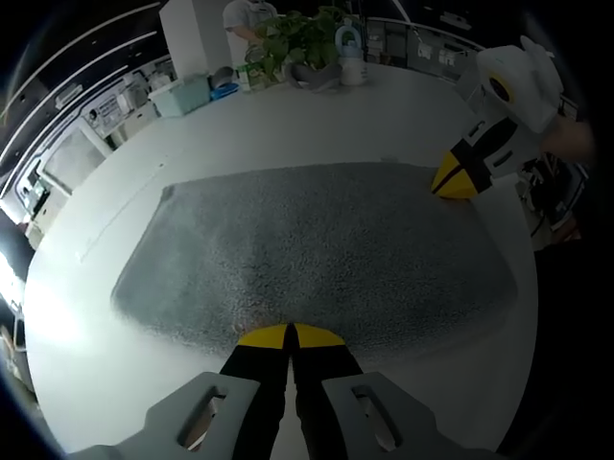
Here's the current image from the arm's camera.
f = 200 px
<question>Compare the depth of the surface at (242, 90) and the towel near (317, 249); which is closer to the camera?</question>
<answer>the towel near (317, 249)</answer>
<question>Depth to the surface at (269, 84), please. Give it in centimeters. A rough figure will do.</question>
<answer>53 centimetres</answer>
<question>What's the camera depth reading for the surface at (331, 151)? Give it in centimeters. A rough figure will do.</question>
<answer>25 centimetres</answer>
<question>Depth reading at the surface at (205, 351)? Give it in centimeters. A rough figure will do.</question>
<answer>11 centimetres</answer>
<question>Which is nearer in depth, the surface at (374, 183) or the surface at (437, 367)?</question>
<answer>the surface at (437, 367)</answer>
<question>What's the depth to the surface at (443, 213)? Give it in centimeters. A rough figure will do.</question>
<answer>15 centimetres</answer>
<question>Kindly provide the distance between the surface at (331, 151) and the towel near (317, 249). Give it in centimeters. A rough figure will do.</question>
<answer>16 centimetres</answer>
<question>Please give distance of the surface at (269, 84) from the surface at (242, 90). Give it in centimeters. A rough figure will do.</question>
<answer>12 centimetres</answer>
